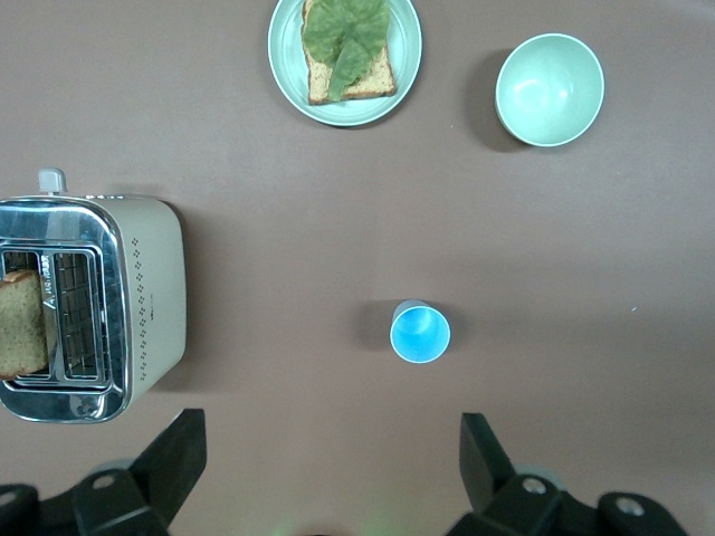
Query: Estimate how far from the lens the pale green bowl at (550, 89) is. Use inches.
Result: Roughly 22.7 inches from the viewpoint.
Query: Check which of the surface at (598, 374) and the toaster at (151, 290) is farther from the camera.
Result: I'd go with the surface at (598, 374).
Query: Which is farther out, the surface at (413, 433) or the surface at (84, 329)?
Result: It's the surface at (413, 433).
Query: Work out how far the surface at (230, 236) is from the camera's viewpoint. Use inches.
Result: It's 24.5 inches away.
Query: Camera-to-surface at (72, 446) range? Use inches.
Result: 26.7 inches, roughly.
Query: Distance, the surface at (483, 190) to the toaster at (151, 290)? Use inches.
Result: ~17.9 inches
